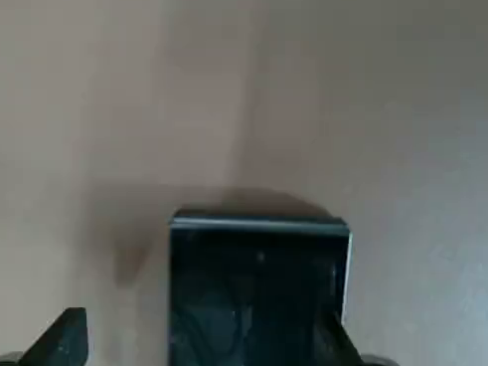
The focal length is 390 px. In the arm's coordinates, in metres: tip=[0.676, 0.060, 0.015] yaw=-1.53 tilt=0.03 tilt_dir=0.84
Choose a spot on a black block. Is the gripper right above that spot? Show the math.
Black block: pixel (245, 292)
Going straight down, the gripper lands at: (202, 314)
Error right in the image ≈ 0.017 m
Error up in the image ≈ 0.010 m
Image right, in the arm's axes = (cos(yaw), sin(yaw)) = (cos(-1.53), sin(-1.53)) = (0.041, -0.999)
Image up, in the arm's axes = (-sin(yaw), cos(yaw)) = (0.999, 0.041)
Move = error right * image right + error up * image up = 0.017 * (0.041, -0.999) + 0.010 * (0.999, 0.041) = (0.011, -0.017) m
New position = tip + move = (0.676, 0.060) + (0.011, -0.017) = (0.687, 0.043) m
Length of the move = sqrt(0.011^2 + (-0.017)^2) = 0.02025 m
Lined up (within 0.02 m)? 0.02025 >= 0.02, so no
